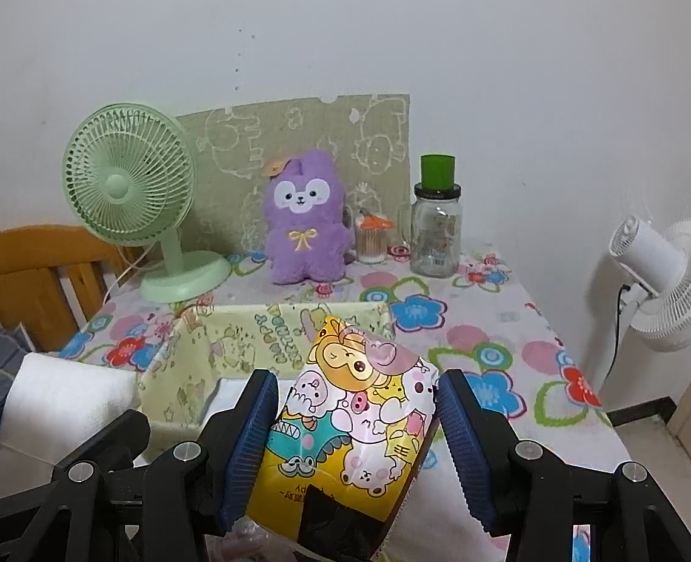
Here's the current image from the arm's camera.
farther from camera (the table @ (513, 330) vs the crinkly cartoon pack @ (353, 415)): The table.
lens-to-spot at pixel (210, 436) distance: 80 millimetres.
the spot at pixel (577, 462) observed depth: 255 millimetres.
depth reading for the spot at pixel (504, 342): 420 millimetres.
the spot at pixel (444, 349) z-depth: 420 millimetres.
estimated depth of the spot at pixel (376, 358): 120 millimetres.
